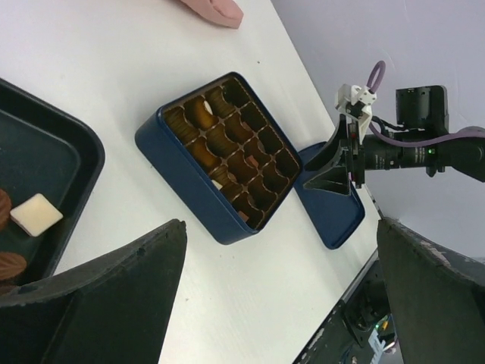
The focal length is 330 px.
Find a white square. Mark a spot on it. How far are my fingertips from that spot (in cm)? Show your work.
Where the fingertips would meet: at (280, 224), depth ≈ 14.9 cm
White square: at (35, 214), depth ≈ 26.8 cm
Ahead = object depth − fingertip depth = 26.8 − 14.9 = 11.9 cm
Right of the fingertips ≈ -20.3 cm
Down from the fingertips ≈ 0.8 cm
Straight-line distance = √(ahead² + right² + down²) = √(11.9² + (-20.3)² + 0.8²) = 23.5 cm
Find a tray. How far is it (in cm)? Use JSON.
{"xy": [73, 145], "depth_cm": 32.3}
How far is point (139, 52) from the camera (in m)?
0.43
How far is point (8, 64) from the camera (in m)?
0.31
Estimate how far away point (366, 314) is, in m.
0.57
